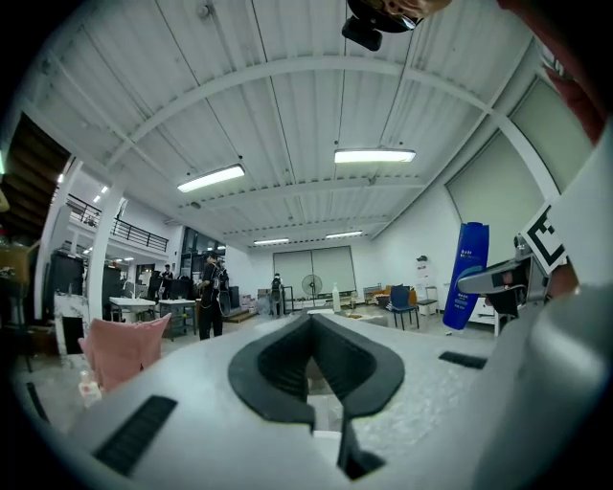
(1) If I'm looking through this camera, how far away is pixel (x=321, y=224) (centimeters)? Digits only.
Solution: 439
(2) is the camera less than 1300 centimetres away from pixel (x=318, y=286)
Reply YES or NO.
Solution: YES.
(3) Please tell me the depth of pixel (x=360, y=164) as seen from the camera. (in centimeters) Digits only.
Solution: 220
(4) How far is pixel (x=321, y=224) to pixel (x=360, y=164) (centimeters)? Digits only.
Solution: 238
(5) what is distance of pixel (x=258, y=222) to the camera
(in centimeters) Digits only.
Solution: 403
(6) Guess how far pixel (x=263, y=156) is from the lens. (in centimeters) Digits only.
Solution: 191
(7) Give me the range from the camera to pixel (x=437, y=263). (in centimeters) Digits only.
Solution: 254
